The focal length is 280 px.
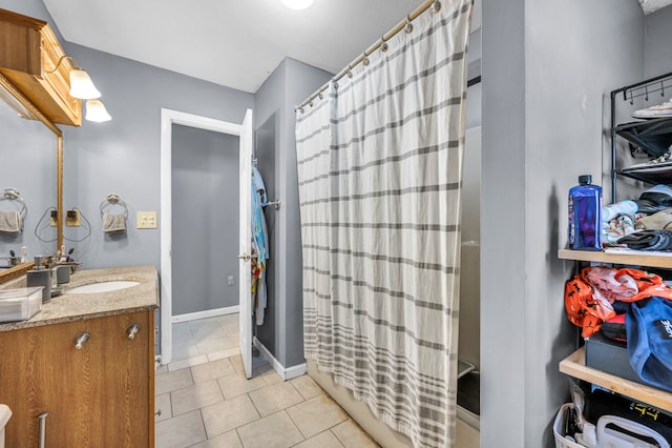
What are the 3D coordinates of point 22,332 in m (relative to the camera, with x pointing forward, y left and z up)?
(0.95, 1.08, -0.37)

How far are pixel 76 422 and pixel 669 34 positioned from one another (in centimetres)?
344

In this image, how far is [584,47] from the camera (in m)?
1.06

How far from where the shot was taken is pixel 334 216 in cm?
176

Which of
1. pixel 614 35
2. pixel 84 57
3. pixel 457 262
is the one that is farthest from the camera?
pixel 84 57

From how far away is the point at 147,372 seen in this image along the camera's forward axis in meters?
1.16

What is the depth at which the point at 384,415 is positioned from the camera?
1421 mm

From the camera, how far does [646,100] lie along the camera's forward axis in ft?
5.06

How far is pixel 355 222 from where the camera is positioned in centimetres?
160

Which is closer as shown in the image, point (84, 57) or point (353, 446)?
point (353, 446)

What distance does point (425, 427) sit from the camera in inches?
46.4

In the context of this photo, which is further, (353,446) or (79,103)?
(79,103)

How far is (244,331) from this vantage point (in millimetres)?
2248

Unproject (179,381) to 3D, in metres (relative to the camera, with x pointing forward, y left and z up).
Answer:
(2.16, 1.23, -1.23)

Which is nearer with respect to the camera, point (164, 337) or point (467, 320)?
point (467, 320)

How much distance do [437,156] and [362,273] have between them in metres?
0.77

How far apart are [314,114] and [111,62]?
1.79 meters

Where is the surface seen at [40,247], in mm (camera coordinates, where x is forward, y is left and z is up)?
(1574, 1692, -135)

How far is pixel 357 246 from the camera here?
5.24 feet

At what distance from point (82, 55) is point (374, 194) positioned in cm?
255

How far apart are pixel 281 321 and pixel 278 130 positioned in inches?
62.1

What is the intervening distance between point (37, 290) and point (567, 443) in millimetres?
1884

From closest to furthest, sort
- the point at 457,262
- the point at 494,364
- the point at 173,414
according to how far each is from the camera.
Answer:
the point at 494,364, the point at 457,262, the point at 173,414
